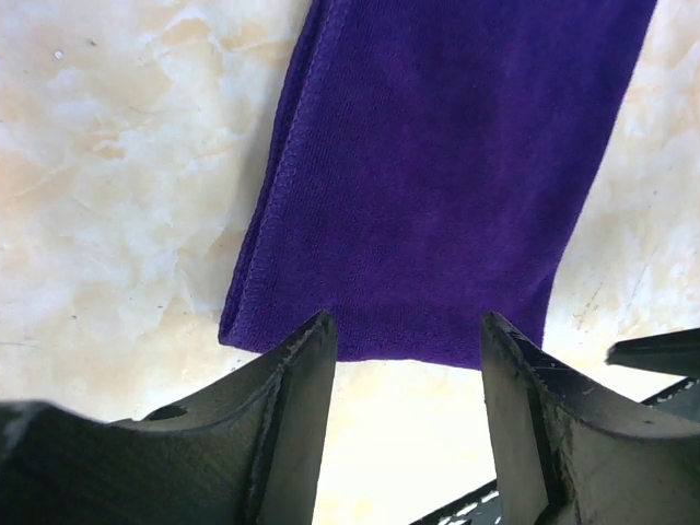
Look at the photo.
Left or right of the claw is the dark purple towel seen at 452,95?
Should be right.
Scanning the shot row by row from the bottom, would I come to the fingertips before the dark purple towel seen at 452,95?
Yes.
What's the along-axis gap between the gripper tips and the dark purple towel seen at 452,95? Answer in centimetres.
8.9 cm or so.
